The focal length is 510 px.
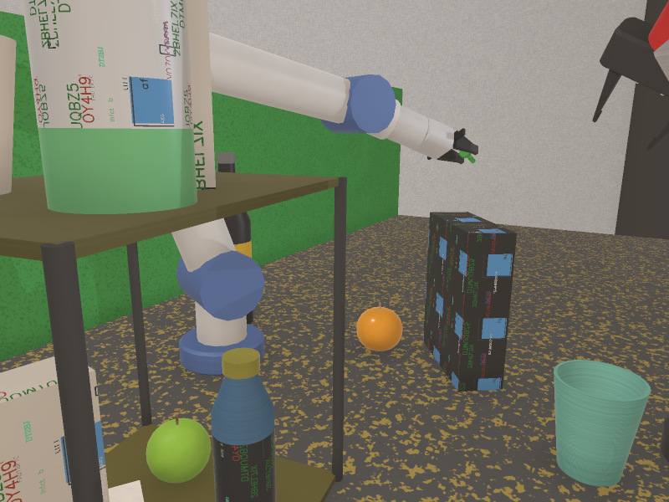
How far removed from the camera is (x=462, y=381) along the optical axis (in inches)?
26.89

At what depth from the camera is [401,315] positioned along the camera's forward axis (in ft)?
3.168

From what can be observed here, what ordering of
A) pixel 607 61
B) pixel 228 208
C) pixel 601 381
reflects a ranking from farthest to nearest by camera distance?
pixel 607 61, pixel 601 381, pixel 228 208

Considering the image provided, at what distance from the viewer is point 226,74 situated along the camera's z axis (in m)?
0.686

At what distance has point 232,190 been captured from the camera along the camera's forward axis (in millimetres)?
344

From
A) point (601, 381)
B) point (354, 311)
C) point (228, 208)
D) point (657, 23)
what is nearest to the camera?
point (228, 208)

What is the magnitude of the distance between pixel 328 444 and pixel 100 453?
0.278 m

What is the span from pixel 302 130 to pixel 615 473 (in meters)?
1.133

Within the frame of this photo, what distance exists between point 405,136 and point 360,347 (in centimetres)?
38.1

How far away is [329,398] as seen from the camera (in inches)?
26.23

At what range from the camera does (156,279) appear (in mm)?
1024

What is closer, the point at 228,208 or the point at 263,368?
the point at 228,208

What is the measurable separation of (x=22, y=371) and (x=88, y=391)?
7.06 inches

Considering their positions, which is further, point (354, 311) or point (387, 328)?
point (354, 311)

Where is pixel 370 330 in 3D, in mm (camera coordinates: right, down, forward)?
(55, 121, 780)

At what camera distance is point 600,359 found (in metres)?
0.788

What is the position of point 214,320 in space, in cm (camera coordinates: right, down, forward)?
(-17.1, 10.0, 73.0)

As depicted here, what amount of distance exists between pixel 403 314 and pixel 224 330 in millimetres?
376

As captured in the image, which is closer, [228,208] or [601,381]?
[228,208]

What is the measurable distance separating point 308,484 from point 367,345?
31.7cm

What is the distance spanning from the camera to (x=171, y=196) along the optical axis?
0.260 meters

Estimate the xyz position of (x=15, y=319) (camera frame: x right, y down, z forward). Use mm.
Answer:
(-490, 105, 785)

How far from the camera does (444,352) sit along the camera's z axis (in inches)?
29.12
